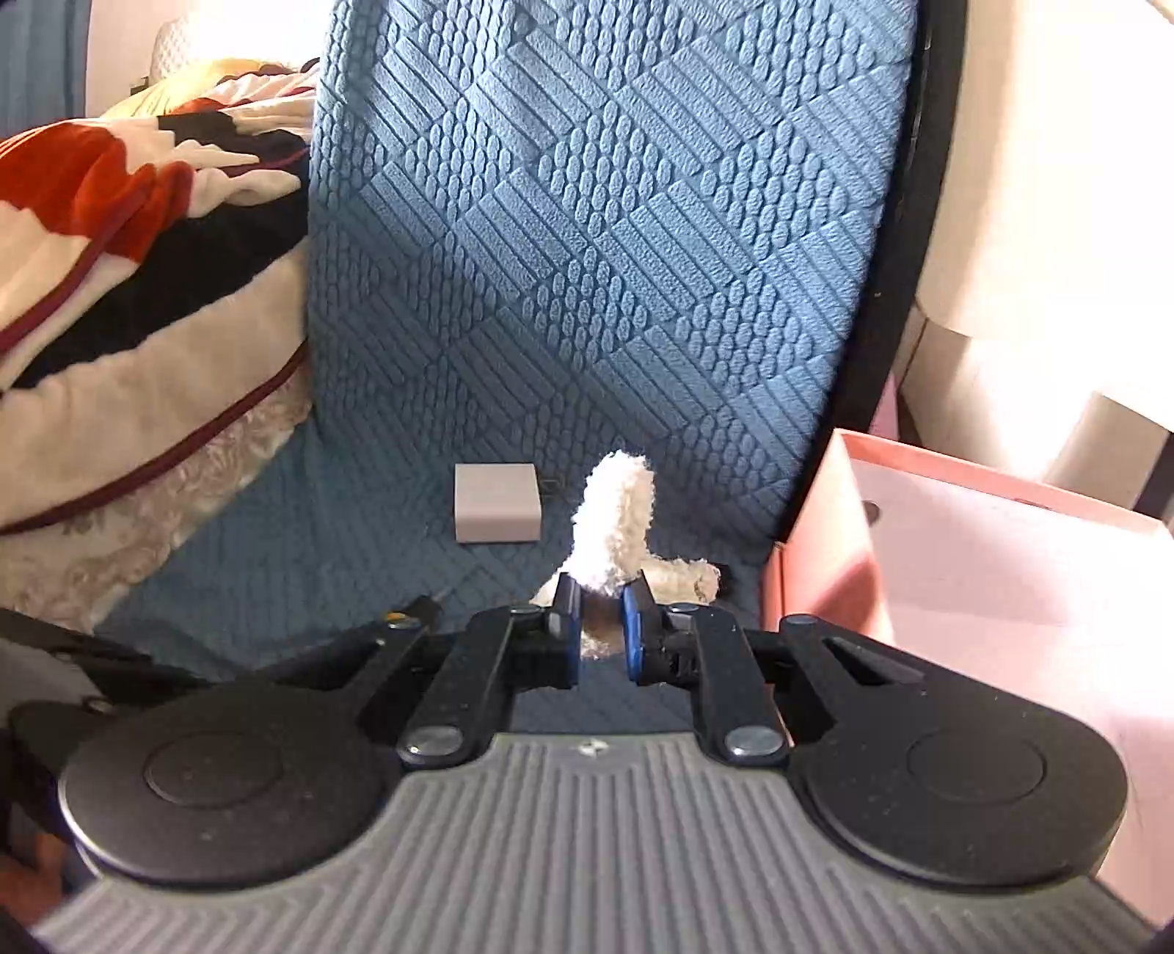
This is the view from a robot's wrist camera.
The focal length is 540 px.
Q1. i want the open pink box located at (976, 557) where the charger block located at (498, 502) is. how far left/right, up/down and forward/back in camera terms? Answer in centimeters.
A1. left 30.2 cm, up 3.8 cm, forward 4.0 cm

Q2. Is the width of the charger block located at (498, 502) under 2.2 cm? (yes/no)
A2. no

